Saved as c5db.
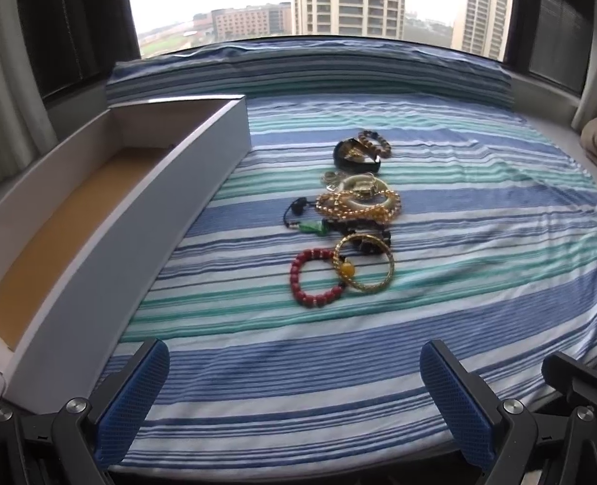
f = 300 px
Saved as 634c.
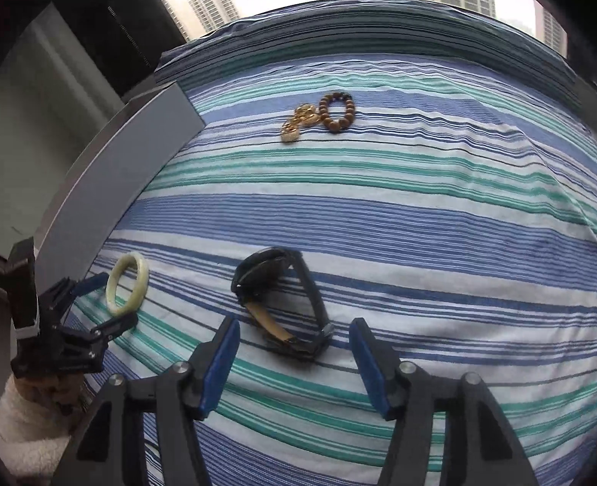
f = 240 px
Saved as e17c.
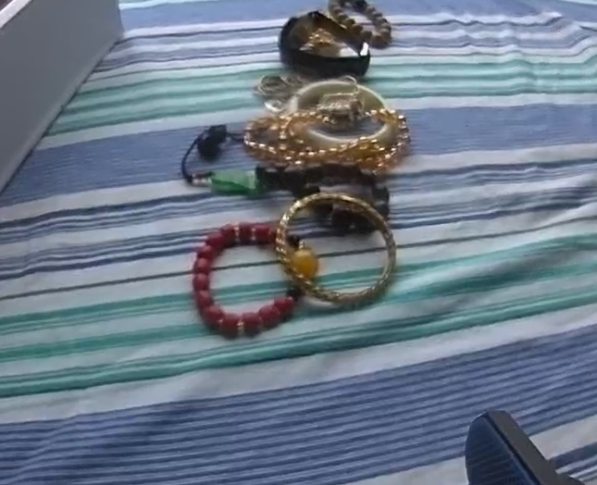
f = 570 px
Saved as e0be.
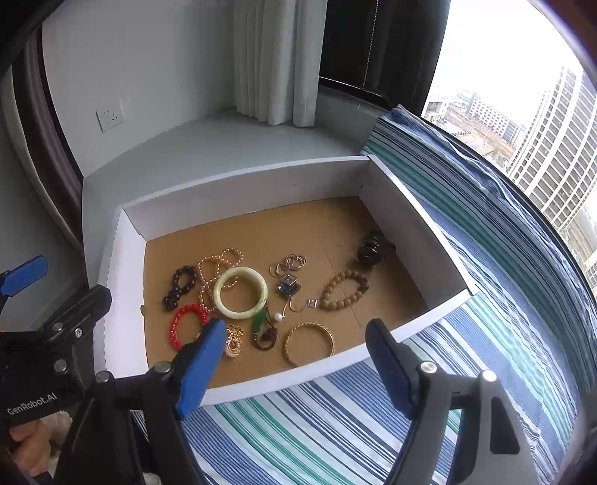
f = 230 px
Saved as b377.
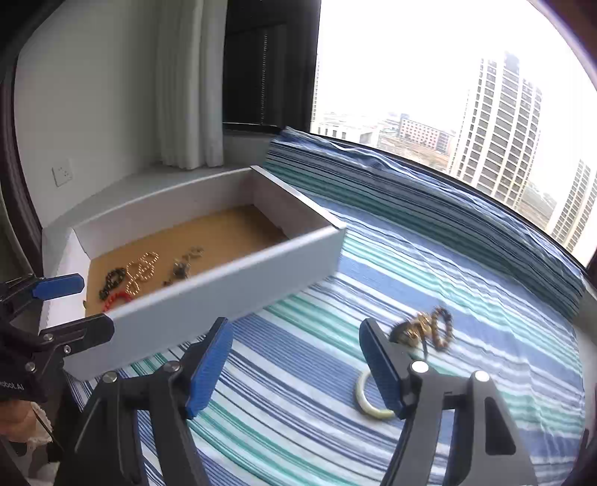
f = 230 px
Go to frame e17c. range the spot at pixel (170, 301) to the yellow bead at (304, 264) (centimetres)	7.4
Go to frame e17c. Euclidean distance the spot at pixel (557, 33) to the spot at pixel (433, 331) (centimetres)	41.2
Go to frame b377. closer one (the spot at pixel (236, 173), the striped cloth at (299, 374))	striped cloth at (299, 374)
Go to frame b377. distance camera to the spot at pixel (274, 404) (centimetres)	23.4
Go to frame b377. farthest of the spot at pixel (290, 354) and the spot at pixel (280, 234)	spot at pixel (280, 234)
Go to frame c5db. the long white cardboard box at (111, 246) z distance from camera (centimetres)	23.6
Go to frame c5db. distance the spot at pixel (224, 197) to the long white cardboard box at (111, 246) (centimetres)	19.7
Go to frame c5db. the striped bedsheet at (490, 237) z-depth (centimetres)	35.0
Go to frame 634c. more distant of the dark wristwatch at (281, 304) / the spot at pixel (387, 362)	dark wristwatch at (281, 304)
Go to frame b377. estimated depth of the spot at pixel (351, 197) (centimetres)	61.1
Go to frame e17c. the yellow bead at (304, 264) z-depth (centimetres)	30.4
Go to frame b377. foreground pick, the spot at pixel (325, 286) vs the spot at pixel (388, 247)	spot at pixel (325, 286)
